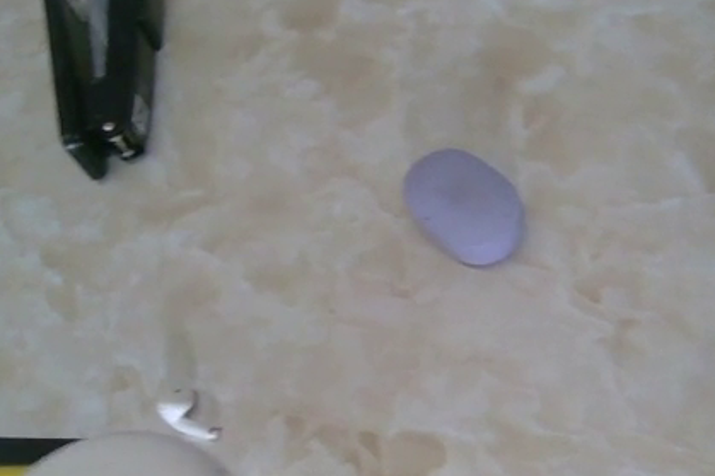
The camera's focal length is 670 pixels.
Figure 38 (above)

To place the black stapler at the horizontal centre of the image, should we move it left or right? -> Right.
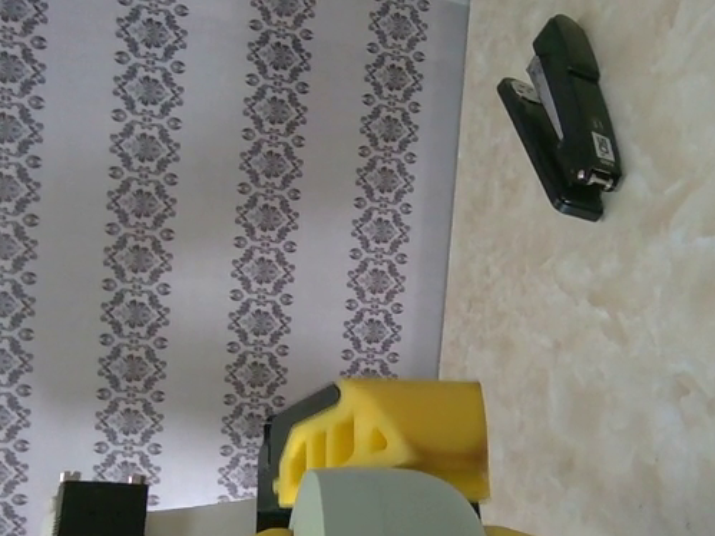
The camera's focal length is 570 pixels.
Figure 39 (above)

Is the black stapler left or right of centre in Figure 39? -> Right.
